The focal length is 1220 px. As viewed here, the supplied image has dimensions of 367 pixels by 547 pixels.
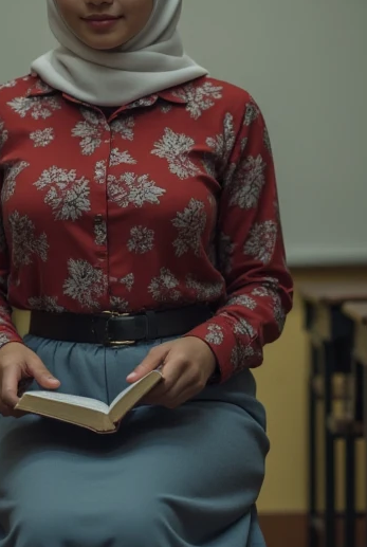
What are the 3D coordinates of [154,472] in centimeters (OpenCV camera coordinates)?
(-4, 26, 157)

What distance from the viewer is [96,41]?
1.79 metres

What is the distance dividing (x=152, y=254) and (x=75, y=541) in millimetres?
465

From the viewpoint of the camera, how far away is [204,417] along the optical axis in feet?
5.60

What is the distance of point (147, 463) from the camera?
1.59 m

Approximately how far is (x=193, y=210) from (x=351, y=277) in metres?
2.43

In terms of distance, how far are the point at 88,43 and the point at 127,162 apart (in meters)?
0.19

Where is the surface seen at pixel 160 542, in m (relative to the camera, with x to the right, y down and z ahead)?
(-0.03, 0.33, 1.48)

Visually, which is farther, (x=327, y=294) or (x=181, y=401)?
(x=327, y=294)

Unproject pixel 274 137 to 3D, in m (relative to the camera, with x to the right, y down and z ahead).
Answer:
(0.30, -0.45, 4.09)

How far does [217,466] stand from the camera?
1.66 meters

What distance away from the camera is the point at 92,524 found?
1483mm

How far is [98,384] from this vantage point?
1.73 metres

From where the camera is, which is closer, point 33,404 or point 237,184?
point 33,404

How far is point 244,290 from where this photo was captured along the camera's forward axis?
1.83m

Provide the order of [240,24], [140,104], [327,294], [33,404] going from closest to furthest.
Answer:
[33,404] < [140,104] < [327,294] < [240,24]

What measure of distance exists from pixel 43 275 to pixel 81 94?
28 centimetres

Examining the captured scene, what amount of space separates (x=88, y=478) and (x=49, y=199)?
0.42 meters

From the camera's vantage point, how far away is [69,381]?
68.9 inches

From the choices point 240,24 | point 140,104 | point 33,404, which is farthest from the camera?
point 240,24

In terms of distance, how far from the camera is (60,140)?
5.93ft

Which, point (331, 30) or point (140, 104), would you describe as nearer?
point (140, 104)

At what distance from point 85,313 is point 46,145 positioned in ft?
0.85
